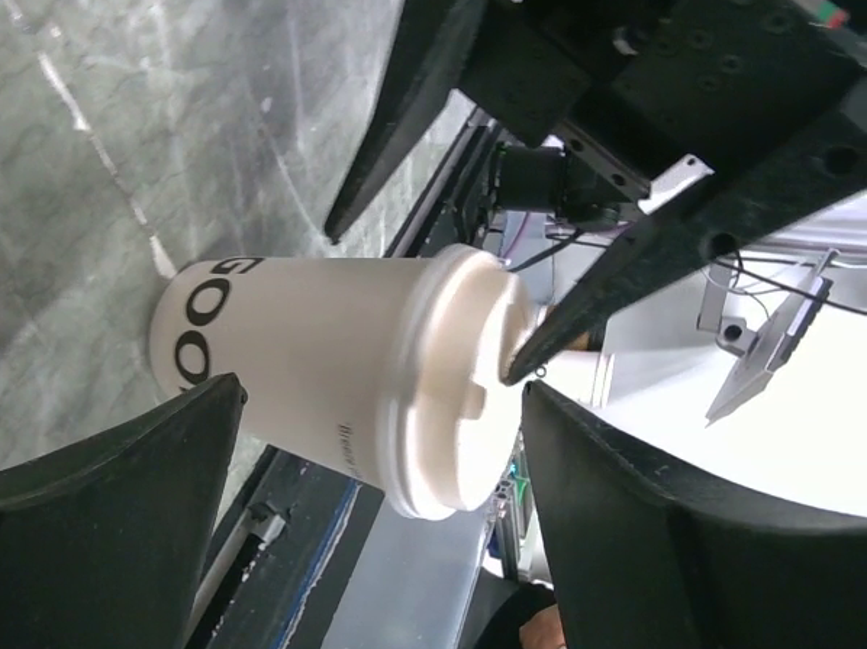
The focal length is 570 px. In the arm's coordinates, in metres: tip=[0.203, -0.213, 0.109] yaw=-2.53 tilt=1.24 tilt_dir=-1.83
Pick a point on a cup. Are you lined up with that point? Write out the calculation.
Cup: at (368, 362)
Where the gripper would land if lowered vertically: (106, 344)
Gap right in the image ≈ 0.011 m
Gap up in the image ≈ 0.003 m
Image right, in the arm's axes = (cos(yaw), sin(yaw)) = (cos(-2.53), sin(-2.53)) = (-0.819, -0.574)
Image up, in the arm's axes = (-sin(yaw), cos(yaw)) = (0.574, -0.819)
Move = gap right × image right + gap up × image up = 0.011 × (-0.819, -0.574) + 0.003 × (0.574, -0.819) = (-0.007, -0.009) m
Target = tip + move = (0.203, -0.213) + (-0.007, -0.009) = (0.196, -0.222) m
Length of the move = √((-0.007)² + (-0.009)²) = 0.011 m
Lined up (within 0.02 m)? 0.011 < 0.02, so yes
